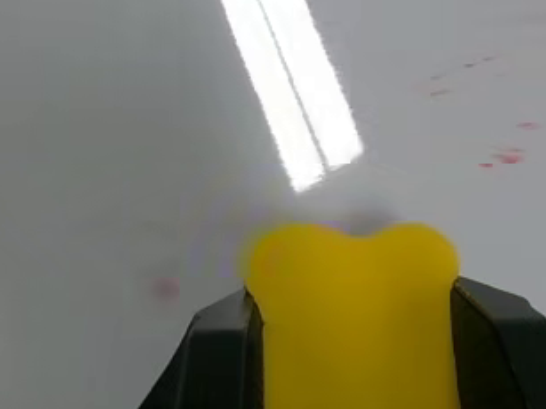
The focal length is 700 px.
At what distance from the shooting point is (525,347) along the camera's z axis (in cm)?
7.5

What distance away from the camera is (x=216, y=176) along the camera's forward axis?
0.426 feet

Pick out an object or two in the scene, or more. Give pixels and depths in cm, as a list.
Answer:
- yellow eraser [354,408]: 8.2 cm

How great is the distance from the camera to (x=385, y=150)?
13.2 centimetres

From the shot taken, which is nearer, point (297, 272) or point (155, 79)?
point (297, 272)

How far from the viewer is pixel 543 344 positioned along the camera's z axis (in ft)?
0.248

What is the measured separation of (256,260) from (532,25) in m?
0.077

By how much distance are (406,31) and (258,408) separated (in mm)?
86

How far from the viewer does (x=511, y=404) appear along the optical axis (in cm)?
6.9

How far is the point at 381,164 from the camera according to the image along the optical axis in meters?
0.131

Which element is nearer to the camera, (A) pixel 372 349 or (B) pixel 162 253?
(A) pixel 372 349

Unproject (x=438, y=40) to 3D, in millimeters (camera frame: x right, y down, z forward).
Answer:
(32, -31, 135)

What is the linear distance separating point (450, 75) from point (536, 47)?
1.8cm

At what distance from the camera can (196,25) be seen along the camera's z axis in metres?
0.137

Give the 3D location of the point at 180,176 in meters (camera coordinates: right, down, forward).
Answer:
(-0.017, -0.005, 0.129)

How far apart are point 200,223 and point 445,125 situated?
4.9 cm

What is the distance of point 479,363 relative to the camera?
0.079 m
